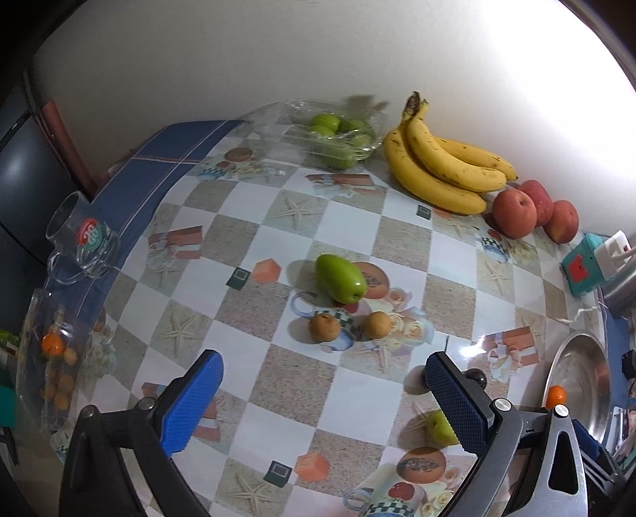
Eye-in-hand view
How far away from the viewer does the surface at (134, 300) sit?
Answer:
Approximately 9.4 in
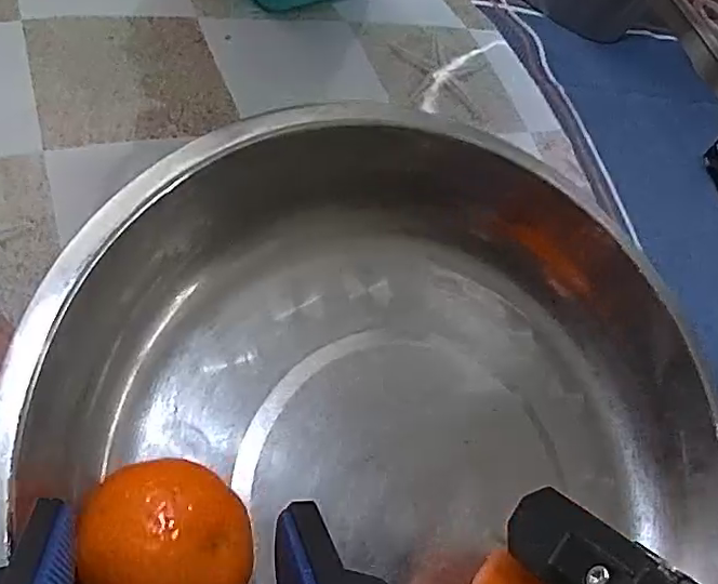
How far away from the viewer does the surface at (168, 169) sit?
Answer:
Approximately 6.3 in
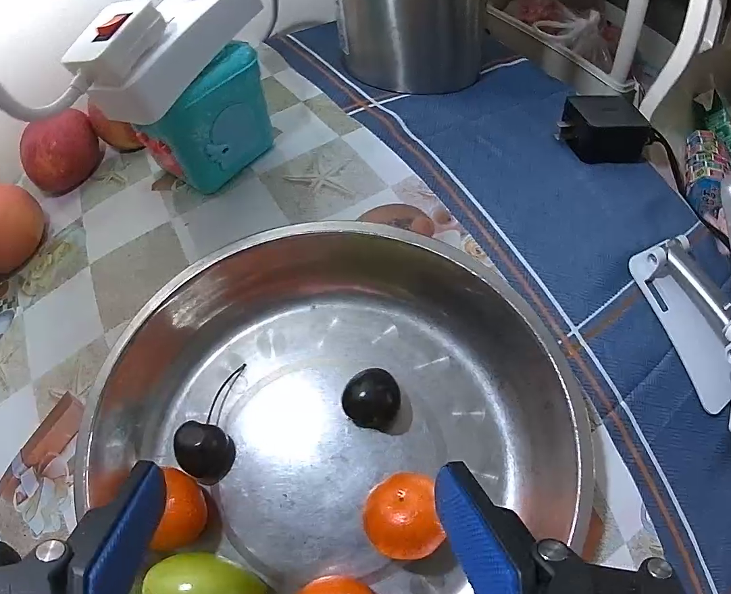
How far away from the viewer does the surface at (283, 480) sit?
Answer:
Approximately 7.0 in
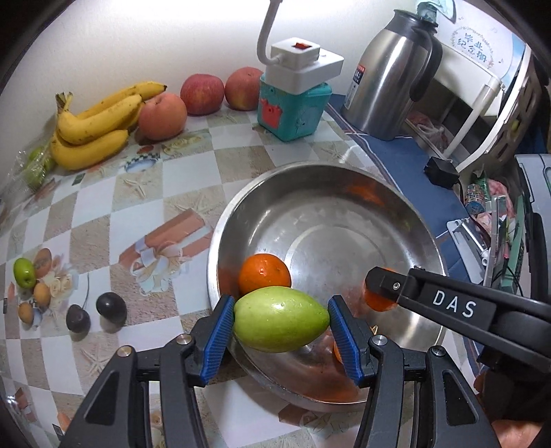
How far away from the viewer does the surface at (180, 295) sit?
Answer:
Approximately 6.3 in
